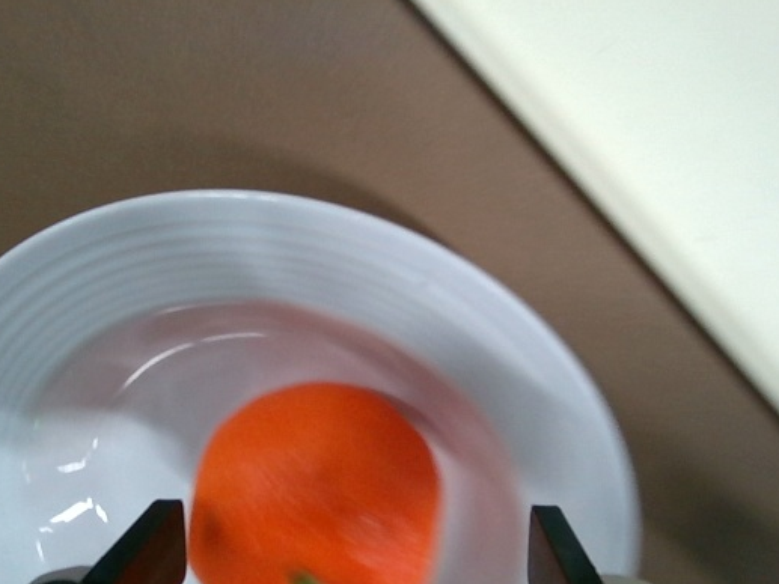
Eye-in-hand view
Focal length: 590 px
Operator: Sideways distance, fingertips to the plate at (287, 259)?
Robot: Left by 1.7 cm.
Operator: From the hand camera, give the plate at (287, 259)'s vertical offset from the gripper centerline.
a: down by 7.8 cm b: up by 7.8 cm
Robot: b
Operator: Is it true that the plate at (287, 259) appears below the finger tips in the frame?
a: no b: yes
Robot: a
